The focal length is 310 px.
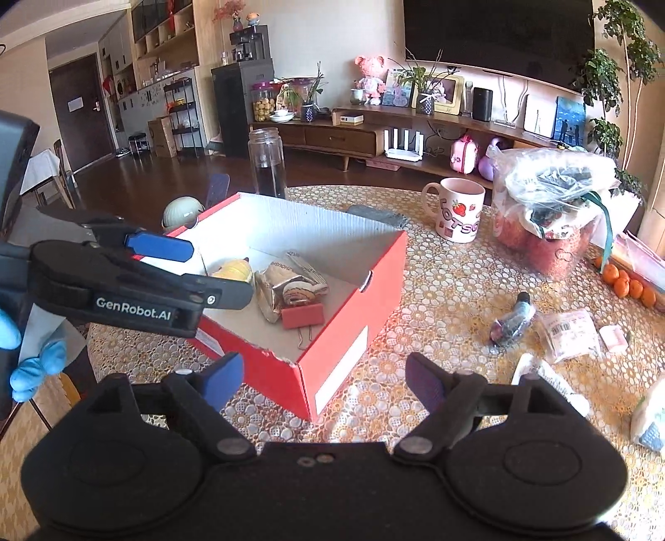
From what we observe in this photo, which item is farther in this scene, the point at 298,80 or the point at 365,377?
the point at 298,80

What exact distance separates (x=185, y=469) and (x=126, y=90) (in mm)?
5253

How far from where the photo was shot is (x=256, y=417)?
0.29 m

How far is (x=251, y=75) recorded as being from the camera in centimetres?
208.4

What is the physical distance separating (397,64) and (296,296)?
6.665 feet

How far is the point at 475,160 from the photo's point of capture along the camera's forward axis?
1572 millimetres

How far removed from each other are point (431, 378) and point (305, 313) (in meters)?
0.28

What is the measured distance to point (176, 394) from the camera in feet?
0.25

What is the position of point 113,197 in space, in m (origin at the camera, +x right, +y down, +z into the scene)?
(-2.055, -0.837, 2.399)

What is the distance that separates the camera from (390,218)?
1.858 ft

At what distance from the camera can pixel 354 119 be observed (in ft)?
6.04

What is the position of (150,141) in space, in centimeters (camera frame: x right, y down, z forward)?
(-226.8, -184.4, 323.0)

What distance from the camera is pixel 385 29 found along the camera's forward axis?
1.53 meters

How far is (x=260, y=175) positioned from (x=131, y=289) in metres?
0.51

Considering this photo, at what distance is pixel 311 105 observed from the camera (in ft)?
6.58

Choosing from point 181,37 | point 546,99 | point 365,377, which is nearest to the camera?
point 365,377

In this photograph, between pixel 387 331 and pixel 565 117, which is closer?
pixel 387 331

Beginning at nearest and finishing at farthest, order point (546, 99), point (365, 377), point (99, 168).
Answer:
point (365, 377) < point (546, 99) < point (99, 168)

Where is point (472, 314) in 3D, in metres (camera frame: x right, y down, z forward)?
(0.196, 0.040, 0.381)

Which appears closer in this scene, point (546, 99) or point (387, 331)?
point (387, 331)

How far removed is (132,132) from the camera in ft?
11.51

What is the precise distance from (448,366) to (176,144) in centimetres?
364.1

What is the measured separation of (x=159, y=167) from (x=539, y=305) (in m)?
3.53
